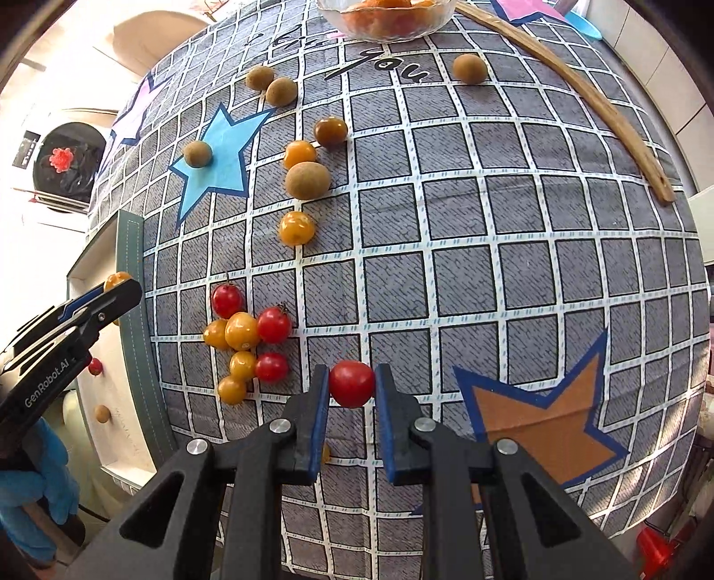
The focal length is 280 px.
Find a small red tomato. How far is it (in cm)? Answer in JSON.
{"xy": [350, 381], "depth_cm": 10.8}
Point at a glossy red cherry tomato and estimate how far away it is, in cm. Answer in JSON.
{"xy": [273, 321], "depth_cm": 15.5}
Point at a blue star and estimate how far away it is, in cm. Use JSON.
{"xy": [226, 135], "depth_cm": 19.8}
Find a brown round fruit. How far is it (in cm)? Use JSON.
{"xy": [308, 180], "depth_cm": 15.0}
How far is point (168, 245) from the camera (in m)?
0.21
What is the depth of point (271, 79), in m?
0.18
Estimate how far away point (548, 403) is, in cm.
12.4
